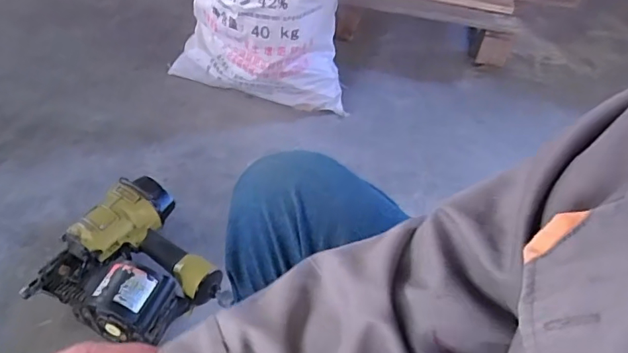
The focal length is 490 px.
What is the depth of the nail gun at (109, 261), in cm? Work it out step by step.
Opposite edges: (23, 298), (151, 178)
Physical size ≈ 31.9 cm
Size in the image = √((151 - 23)² + (298 - 178)²) = 175 px
Distance = focal length × physical size / size in the image = 490 × 31.9 / 175 = 89.3 cm
